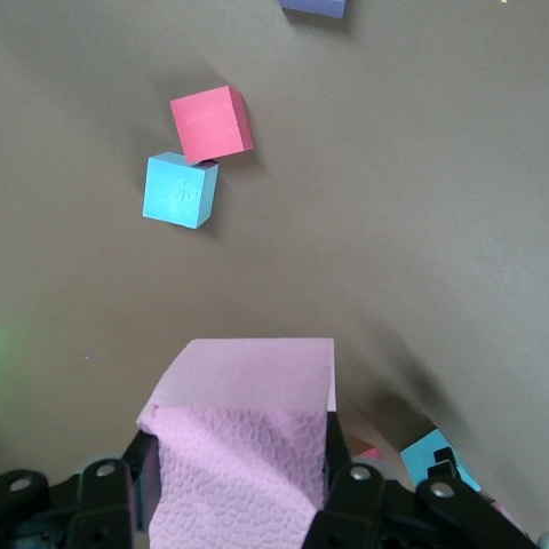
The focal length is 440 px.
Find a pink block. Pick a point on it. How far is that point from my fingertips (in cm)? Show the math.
Where the fingertips would meet: at (244, 446), depth ≈ 16.4 cm
Pink block: at (237, 411), depth ≈ 13.1 cm
Forward = object depth - fingertip depth = 13.1 - 16.4 = -3.3 cm
Right of the fingertips ≈ 0.0 cm
Down from the fingertips ≈ -2.3 cm
Distance = √(forward² + right² + down²) = √((-3.3)² + 0.0² + (-2.3)²) = 4.0 cm
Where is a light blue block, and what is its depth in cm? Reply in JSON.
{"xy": [178, 188], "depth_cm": 44.8}
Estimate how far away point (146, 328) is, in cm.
57.6
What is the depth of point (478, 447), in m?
0.58
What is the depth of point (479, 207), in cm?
47.7
